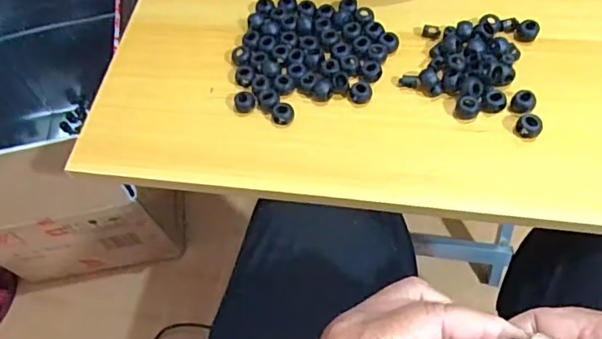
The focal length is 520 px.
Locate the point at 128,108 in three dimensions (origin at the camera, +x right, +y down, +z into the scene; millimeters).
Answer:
(-149, -52, 450)

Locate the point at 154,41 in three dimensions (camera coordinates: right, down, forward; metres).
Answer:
(-0.136, -0.119, 0.483)

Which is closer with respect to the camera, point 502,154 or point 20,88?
point 502,154

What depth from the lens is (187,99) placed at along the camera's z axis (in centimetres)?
44.9

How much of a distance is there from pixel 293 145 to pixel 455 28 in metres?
0.165

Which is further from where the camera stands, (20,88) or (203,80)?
(20,88)

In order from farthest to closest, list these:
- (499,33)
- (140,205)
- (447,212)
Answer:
(140,205) > (499,33) > (447,212)

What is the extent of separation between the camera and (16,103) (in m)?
1.021

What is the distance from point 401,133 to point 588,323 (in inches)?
7.91

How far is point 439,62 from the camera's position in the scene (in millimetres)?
421

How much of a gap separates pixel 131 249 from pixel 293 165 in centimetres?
56.3

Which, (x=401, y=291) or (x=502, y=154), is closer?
(x=401, y=291)

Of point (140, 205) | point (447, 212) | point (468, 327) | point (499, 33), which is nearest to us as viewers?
point (468, 327)

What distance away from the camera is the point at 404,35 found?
44.6cm

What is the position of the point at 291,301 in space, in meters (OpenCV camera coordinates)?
(-0.007, 0.090, 0.357)

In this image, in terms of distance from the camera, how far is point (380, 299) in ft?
0.892

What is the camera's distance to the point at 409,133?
408 millimetres

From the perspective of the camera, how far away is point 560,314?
0.257m

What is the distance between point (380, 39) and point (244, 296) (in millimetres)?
236

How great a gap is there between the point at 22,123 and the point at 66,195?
0.444 metres

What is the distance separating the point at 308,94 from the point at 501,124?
153 millimetres

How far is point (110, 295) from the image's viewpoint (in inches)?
35.67

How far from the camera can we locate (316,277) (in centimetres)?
36.6
